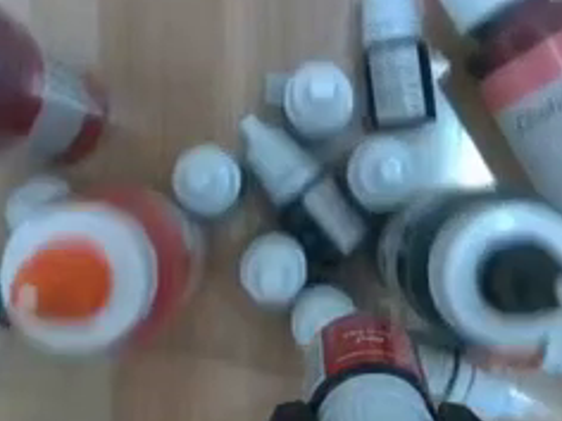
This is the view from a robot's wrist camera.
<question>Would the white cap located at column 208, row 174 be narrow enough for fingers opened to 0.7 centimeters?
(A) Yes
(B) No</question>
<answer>(B)</answer>
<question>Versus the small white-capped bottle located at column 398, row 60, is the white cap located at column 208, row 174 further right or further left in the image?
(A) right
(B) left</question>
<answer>(B)</answer>
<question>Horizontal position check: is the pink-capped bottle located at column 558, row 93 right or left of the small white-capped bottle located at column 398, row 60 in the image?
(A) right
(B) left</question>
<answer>(A)</answer>
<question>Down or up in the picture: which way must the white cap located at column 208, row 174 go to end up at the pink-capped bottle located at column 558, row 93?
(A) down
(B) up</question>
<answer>(B)</answer>
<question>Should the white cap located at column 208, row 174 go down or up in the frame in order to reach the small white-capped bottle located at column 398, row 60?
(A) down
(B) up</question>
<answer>(B)</answer>
